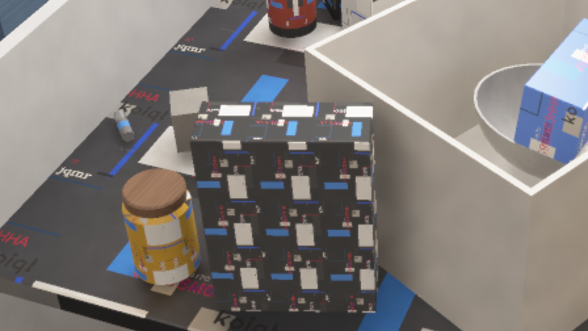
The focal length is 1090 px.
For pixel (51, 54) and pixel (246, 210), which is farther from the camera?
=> Pixel (51, 54).
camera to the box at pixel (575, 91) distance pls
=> That's 98.6 centimeters.
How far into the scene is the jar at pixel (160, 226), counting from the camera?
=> I'd say 108.7 centimeters.
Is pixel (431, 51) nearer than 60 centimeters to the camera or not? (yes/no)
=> No
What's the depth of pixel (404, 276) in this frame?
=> 110.5 centimeters or so.
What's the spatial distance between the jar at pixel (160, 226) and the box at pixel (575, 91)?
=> It comes to 42.3 centimeters.
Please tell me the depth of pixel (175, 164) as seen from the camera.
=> The depth is 129.7 centimeters.
